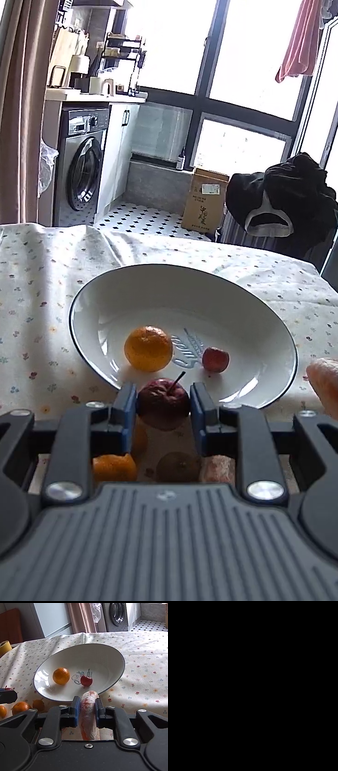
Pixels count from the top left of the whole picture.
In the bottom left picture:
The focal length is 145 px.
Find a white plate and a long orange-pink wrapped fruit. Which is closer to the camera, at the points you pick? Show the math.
White plate: at (104, 658), depth ≈ 35.6 cm
Long orange-pink wrapped fruit: at (88, 718), depth ≈ 11.4 cm
Compare the depths: 11.4 < 35.6
Closer: long orange-pink wrapped fruit
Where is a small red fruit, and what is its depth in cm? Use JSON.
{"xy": [86, 680], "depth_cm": 29.6}
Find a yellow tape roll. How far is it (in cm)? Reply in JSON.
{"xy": [3, 648], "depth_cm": 56.5}
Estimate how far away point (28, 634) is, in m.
1.178
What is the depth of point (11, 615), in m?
1.081
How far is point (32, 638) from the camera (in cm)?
118.2
